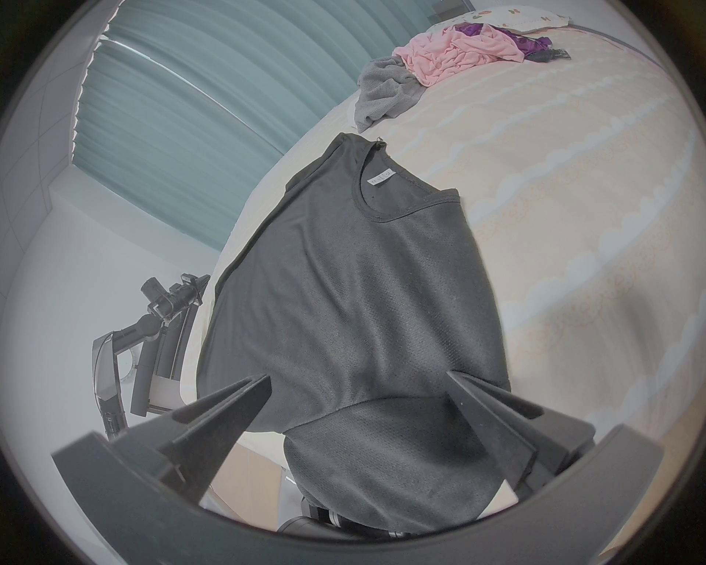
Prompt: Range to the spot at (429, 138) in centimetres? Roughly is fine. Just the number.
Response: 19

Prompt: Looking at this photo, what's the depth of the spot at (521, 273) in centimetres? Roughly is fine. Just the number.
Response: 9

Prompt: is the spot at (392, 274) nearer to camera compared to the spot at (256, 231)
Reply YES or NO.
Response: YES

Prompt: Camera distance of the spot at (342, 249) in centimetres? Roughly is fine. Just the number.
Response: 20

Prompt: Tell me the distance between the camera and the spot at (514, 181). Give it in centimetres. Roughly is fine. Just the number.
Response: 11

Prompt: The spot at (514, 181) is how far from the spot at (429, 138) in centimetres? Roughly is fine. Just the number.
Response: 14

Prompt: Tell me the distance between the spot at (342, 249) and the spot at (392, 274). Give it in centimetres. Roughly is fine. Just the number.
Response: 7

